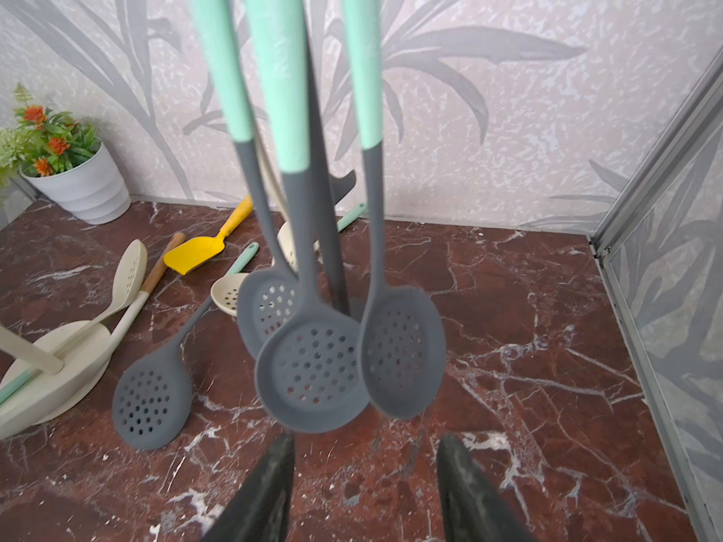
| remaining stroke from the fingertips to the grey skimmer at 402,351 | 14 cm |
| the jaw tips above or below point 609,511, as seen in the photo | above |
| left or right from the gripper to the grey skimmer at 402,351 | right |
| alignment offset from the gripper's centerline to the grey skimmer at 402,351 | 3 cm right, 8 cm down |
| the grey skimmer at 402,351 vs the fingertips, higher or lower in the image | higher |
